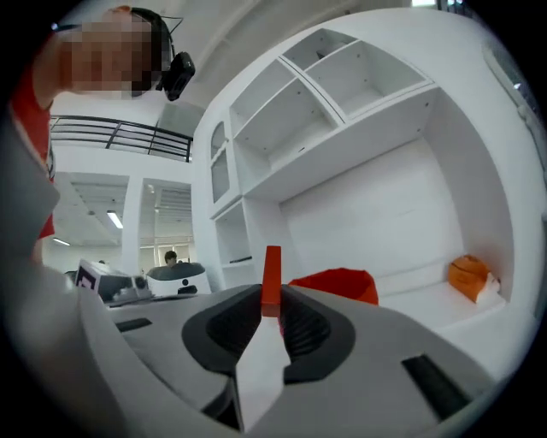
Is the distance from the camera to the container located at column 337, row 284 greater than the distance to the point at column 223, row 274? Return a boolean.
false
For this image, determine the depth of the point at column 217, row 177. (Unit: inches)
It's 23.9 inches away.
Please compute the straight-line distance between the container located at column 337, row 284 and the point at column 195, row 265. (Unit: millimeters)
It's about 1145 millimeters.
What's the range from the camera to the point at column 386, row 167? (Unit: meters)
The point at column 386, row 167 sits about 0.346 meters away.
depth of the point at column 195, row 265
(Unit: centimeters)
It's roughly 99.1 centimeters from the lens.
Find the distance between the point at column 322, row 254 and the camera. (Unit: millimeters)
Approximately 500 millimeters.
